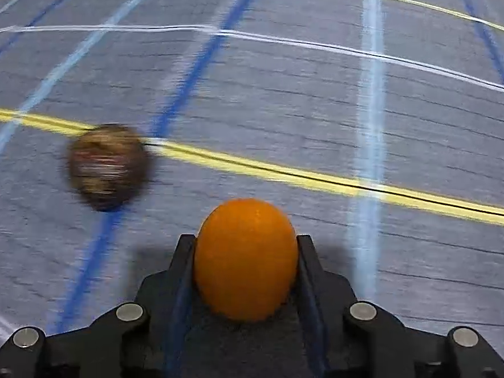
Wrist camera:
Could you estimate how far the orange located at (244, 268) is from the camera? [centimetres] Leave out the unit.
9.6
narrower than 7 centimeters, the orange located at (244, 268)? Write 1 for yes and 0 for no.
1
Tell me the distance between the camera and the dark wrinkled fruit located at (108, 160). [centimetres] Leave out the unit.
13.5
